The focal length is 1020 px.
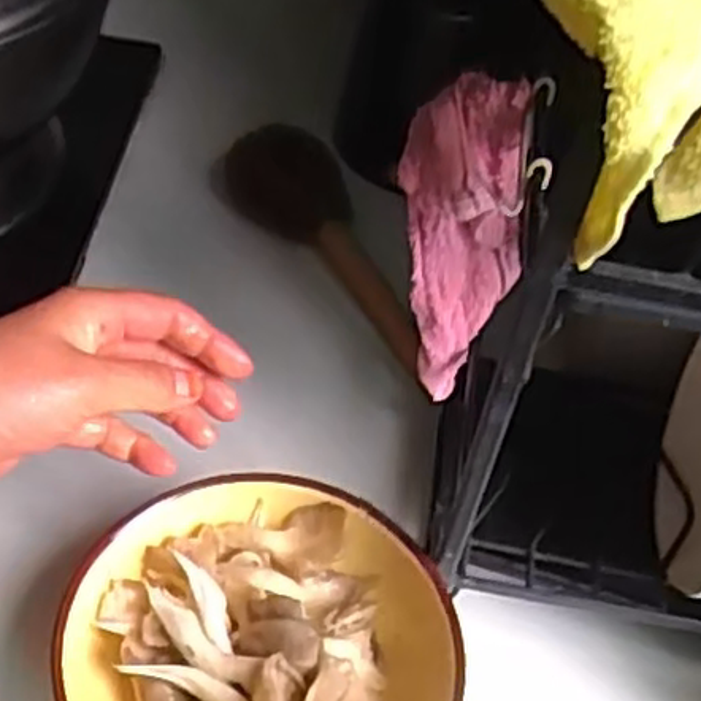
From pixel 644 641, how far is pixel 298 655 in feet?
0.72

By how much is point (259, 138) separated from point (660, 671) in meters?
0.45

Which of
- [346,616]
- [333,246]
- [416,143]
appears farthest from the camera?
[333,246]

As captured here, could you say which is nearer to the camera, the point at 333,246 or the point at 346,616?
the point at 346,616

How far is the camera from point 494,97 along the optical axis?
40.9 centimetres

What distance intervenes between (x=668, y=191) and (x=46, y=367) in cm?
24.0

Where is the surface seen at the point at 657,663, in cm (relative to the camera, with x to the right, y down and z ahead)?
(16.7, 17.2, 55.2)

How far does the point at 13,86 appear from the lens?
0.59 m

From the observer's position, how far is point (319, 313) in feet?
2.39

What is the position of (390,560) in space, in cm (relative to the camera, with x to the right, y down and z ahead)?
(2.0, 10.6, 50.5)

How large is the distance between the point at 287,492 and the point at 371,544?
0.05 meters

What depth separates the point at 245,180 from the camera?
2.498 feet

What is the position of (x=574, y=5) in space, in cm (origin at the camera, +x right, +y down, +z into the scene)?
(6.3, -9.7, 30.2)

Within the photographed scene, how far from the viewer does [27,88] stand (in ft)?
2.00

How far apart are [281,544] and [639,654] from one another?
8.33 inches

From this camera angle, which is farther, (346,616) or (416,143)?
(346,616)

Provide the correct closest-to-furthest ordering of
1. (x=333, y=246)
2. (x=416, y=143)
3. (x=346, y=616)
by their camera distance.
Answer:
(x=416, y=143) → (x=346, y=616) → (x=333, y=246)

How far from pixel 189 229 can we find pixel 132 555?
34.4cm

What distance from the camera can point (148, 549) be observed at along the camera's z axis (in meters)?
0.50

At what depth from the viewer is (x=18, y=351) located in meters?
0.39

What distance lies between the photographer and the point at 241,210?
2.513ft

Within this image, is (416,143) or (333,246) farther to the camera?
(333,246)

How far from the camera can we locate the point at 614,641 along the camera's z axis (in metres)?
0.56
